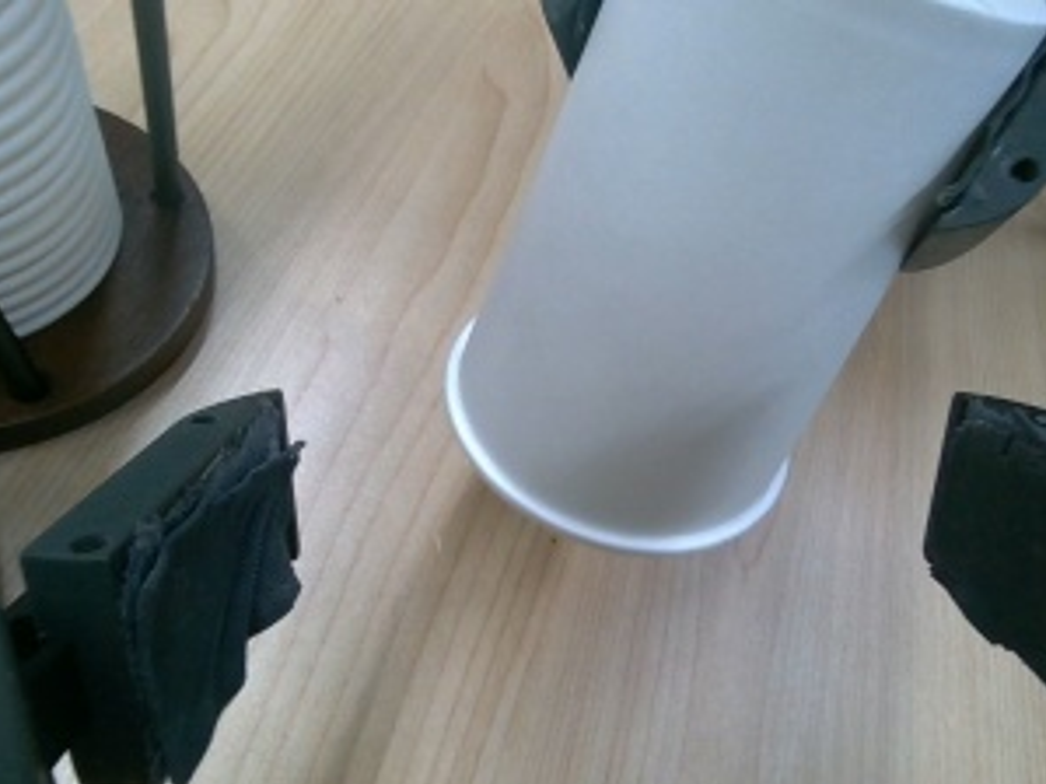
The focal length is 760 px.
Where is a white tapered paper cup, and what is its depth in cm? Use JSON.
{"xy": [767, 120], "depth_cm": 9.5}
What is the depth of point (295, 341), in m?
0.204
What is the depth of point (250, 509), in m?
0.080
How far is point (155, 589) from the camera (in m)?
0.064
